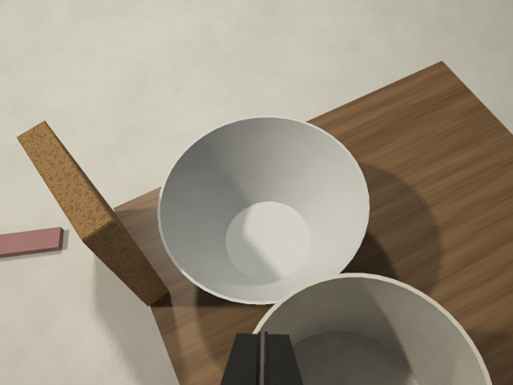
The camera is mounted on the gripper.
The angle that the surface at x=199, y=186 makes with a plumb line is 28°.
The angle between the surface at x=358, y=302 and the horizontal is 89°.
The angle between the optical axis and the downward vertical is 29°.
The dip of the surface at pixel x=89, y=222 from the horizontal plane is 0°.
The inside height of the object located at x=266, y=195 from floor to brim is 5.4 cm.
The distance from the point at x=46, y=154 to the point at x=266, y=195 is 14.0 cm.
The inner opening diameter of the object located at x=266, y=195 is 11.2 cm.
